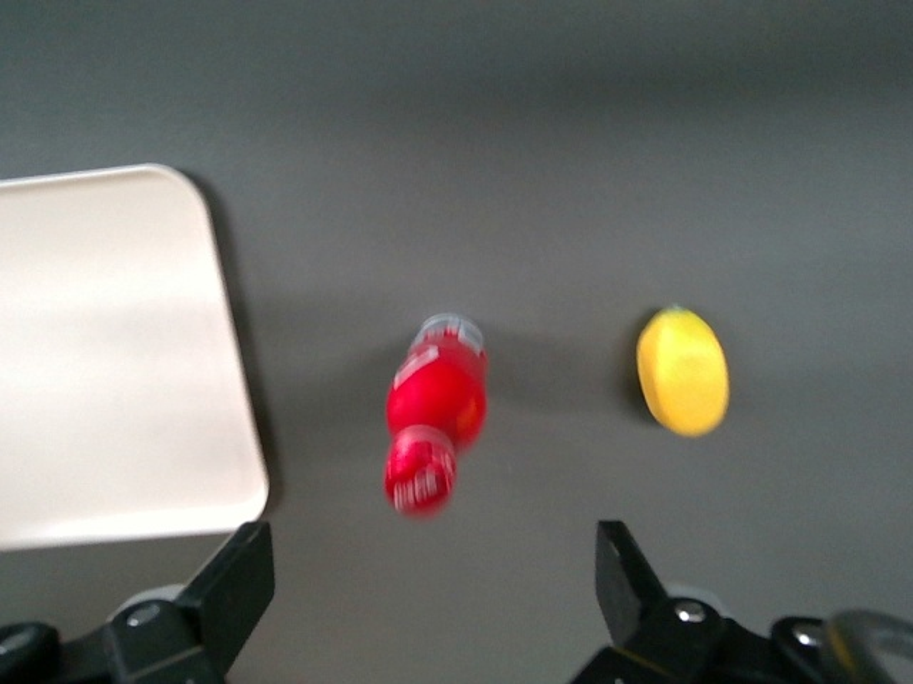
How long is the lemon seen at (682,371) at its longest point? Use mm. 83 mm
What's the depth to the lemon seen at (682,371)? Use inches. 13.1 in
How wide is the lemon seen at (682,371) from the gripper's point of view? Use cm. 5.3 cm
